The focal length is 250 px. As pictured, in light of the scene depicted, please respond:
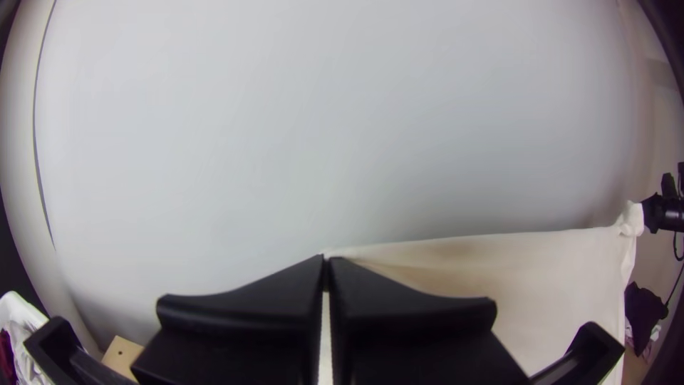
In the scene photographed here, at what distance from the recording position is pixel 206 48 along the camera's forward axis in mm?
188

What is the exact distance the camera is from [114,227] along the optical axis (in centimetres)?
25.1

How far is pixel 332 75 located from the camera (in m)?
0.189

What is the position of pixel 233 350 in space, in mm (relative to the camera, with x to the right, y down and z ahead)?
(-18, 31, 40)

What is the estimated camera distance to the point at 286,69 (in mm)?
190

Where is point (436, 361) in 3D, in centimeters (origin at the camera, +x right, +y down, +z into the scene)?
(2.1, 3.2, 3.6)

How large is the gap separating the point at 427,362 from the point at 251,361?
34mm

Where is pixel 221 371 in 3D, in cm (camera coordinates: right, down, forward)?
(-1.9, 3.2, 3.5)

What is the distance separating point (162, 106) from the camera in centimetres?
20.4

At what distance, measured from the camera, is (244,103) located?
0.200 m

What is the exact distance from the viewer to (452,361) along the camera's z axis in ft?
0.115

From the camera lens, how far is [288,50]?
0.186m

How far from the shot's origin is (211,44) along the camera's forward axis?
7.34 inches
